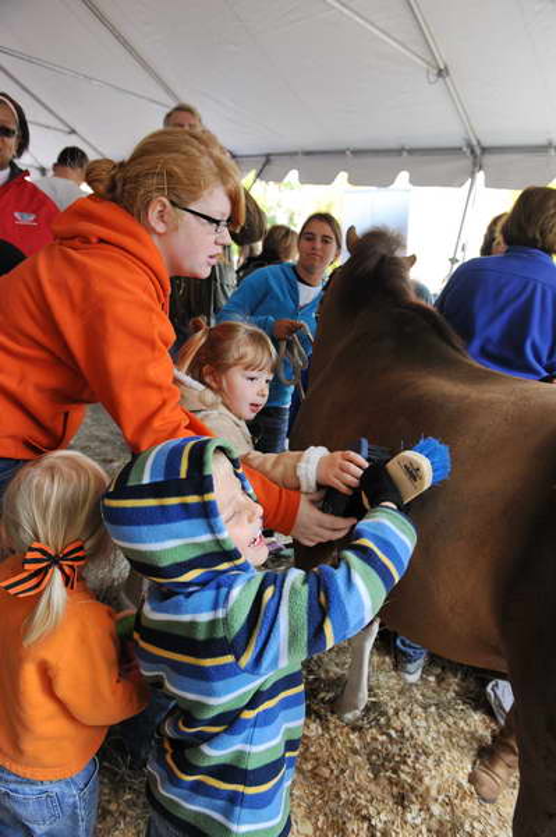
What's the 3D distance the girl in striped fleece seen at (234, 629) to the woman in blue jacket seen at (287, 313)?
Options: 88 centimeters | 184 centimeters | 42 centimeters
184 centimeters

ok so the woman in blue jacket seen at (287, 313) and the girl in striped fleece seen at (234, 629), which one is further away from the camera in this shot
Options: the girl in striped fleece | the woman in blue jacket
the woman in blue jacket

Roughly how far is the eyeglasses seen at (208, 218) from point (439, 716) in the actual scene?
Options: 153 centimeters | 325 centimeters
153 centimeters

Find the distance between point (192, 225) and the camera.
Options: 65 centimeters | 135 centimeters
135 centimeters

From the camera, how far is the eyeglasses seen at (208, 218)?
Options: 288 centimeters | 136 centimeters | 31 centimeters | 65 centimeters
136 centimeters

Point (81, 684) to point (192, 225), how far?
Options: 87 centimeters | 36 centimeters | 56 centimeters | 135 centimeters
87 centimeters

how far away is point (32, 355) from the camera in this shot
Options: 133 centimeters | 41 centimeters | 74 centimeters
133 centimeters

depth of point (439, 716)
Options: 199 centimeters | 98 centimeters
199 centimeters

